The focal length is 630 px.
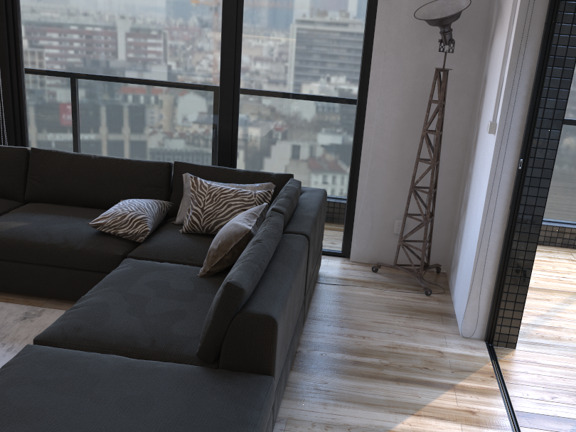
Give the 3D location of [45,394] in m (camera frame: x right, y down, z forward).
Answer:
(-0.81, 0.60, 2.11)

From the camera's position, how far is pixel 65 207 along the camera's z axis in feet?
13.4

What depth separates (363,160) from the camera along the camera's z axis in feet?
14.2

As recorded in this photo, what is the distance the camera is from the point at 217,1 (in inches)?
167

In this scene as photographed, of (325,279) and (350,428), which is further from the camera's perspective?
(325,279)

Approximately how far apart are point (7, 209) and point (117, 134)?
963 mm

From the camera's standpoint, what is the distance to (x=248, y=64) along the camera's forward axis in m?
4.34

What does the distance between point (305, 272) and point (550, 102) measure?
148cm

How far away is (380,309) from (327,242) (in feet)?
3.10

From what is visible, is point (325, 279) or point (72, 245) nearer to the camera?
point (72, 245)

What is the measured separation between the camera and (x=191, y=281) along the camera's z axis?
308cm

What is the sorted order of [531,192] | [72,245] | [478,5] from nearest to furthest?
[531,192] < [72,245] < [478,5]

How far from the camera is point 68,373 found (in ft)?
7.38

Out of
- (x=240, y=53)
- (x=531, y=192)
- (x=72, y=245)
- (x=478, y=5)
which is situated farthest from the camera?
(x=240, y=53)

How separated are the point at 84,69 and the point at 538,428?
3.69m

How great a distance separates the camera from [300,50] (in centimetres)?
426

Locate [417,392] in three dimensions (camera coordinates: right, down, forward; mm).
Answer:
(613, 835, 2938)

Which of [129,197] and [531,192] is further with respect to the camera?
[129,197]

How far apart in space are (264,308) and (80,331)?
2.56 feet

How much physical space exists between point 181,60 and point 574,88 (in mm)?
37973

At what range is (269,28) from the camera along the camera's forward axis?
14.0 feet

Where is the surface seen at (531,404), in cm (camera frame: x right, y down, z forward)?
(117, 90, 296)

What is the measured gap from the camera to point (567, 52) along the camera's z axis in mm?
3020
